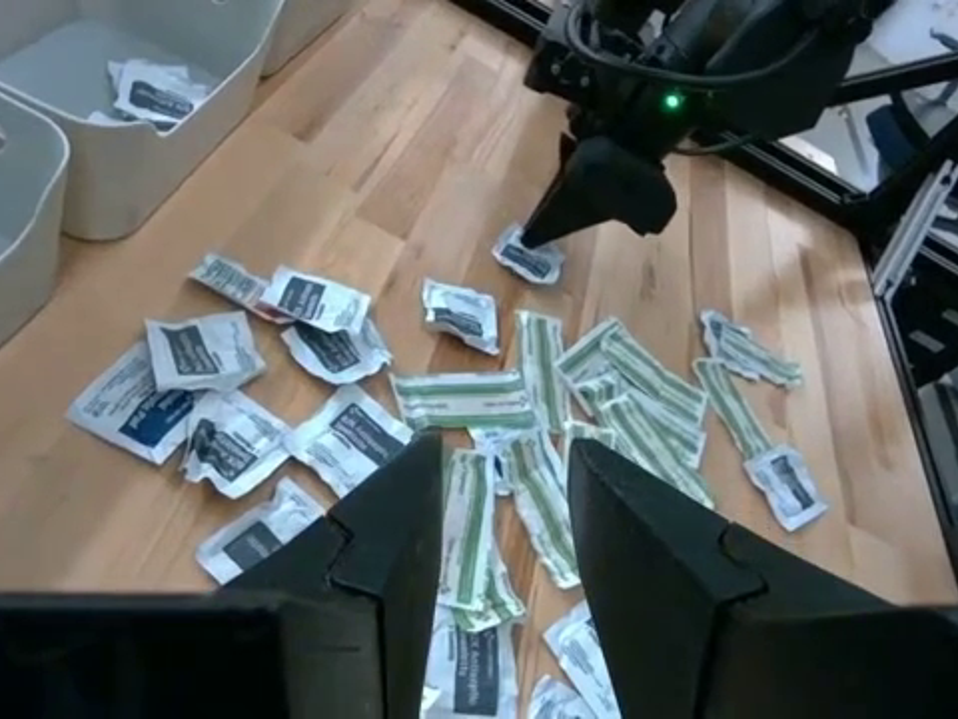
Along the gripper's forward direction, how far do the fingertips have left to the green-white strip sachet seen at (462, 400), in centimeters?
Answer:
24.0
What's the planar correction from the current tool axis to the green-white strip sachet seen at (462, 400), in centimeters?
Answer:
0.7 left, 8.8 down
